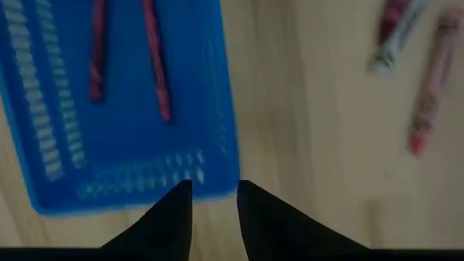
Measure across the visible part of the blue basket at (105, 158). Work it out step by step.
True size ≈ 11.0 cm
Edges: (4, 103), (227, 77)
Size in pixels = √((227 - 4)² + (103 - 77)²) = 225 px
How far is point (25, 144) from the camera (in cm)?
14.2
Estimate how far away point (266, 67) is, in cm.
18.1
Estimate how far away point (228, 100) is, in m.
0.130
